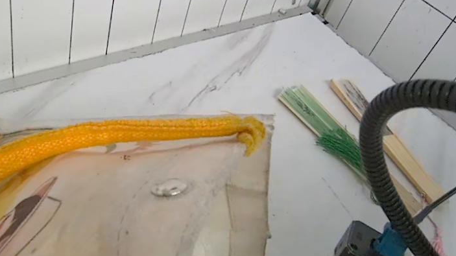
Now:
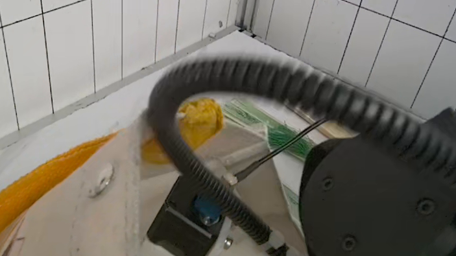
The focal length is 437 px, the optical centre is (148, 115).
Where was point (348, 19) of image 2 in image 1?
[435, 31]
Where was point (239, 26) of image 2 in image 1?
[312, 8]
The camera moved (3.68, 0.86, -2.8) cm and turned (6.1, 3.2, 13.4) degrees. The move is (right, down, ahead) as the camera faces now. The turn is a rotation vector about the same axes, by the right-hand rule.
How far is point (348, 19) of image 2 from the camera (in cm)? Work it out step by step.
Match in image 1: (435, 31)
Lens distortion: small, but non-square pixels can throw off triangulation
Depth ≈ 76.9 cm
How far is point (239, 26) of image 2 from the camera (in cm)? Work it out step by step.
Match in image 1: (312, 8)
Lens distortion: small, but non-square pixels can throw off triangulation
Depth ≈ 90.7 cm
